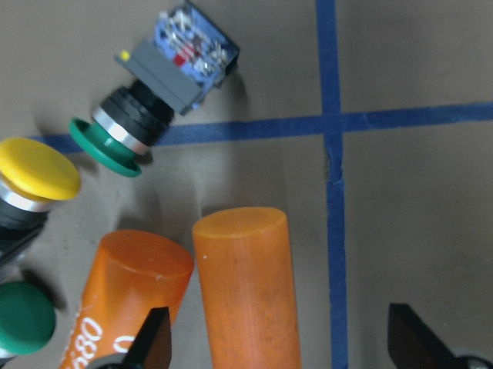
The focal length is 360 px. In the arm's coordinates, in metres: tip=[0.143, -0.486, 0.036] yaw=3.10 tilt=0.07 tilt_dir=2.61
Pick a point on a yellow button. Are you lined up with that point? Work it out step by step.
Yellow button: at (35, 167)
Spot straight below the gripper: (274, 307)
Error right in the picture ≈ -0.103 m
Error up in the picture ≈ 0.068 m
Picture right, in the arm's axes = (cos(yaw), sin(yaw)) = (cos(3.10), sin(3.10)) = (-0.999, 0.042)
Picture up, in the arm's axes = (-sin(yaw), cos(yaw)) = (-0.042, -0.999)
Move = error right × picture right + error up × picture up = -0.103 × (-0.999, 0.042) + 0.068 × (-0.042, -0.999) = (0.100, -0.072) m
New position = tip + move = (0.143, -0.486) + (0.100, -0.072) = (0.243, -0.558) m
Length of the move = √(0.100² + (-0.072)²) = 0.123 m
Lined up (within 0.02 m)? 0.123 ≥ 0.02, so no
